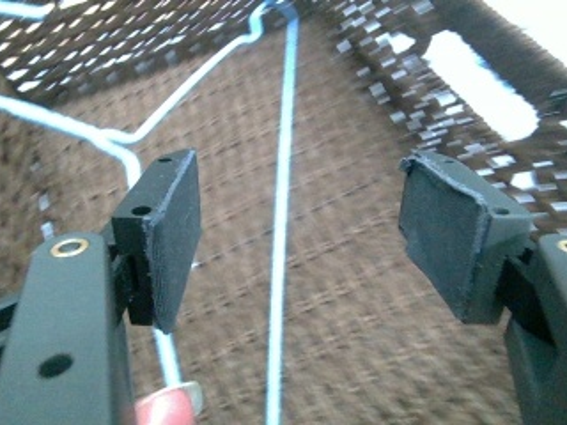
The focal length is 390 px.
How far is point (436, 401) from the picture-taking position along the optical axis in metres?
0.203

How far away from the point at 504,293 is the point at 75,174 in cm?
26.3

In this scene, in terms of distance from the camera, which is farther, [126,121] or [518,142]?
[126,121]

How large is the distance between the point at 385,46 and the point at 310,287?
0.171 m

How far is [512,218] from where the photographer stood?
0.256 ft

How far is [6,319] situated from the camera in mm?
70

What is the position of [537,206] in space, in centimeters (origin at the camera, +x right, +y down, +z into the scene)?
(13.3, -0.3, 20.3)

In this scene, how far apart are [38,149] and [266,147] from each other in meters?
0.160

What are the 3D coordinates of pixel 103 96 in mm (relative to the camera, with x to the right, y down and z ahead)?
(-139, -90, 293)

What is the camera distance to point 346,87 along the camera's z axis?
305 millimetres

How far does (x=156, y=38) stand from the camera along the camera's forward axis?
11.94 inches

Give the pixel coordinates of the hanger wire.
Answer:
(284, 177)

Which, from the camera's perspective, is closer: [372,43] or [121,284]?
[121,284]

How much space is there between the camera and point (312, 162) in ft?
0.891

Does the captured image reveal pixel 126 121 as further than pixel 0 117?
Yes

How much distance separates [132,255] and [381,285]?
0.180 meters

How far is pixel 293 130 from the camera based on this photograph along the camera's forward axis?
0.284 meters

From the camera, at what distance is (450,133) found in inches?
9.40
